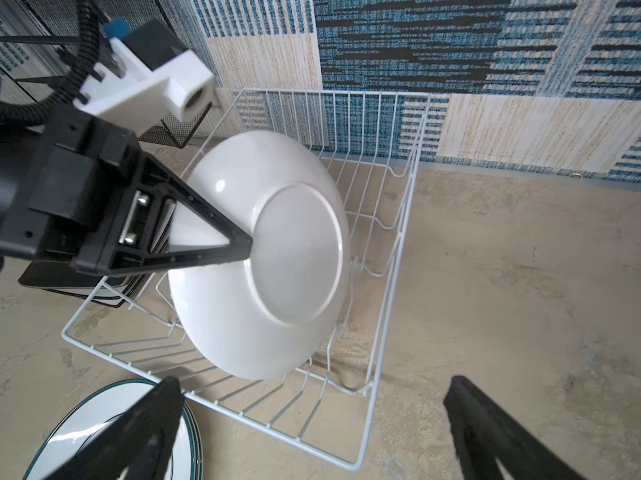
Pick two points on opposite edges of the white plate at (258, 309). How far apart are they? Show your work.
Actual size ≈ 18.6 cm
Edge pixels: (238, 376), (287, 137)
Apparent size = √((287 - 238)² + (376 - 137)²) = 244 px
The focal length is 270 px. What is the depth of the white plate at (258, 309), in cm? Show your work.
Distance from the camera = focal length · actual size / apparent size = 270 · 18.6 / 244 = 20.6 cm
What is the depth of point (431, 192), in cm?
46.0
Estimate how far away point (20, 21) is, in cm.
56.2
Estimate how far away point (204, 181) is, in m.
0.186
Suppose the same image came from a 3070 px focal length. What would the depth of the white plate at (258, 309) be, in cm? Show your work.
Distance from the camera = focal length · actual size / apparent size = 3070 · 18.6 / 244 = 234.0 cm
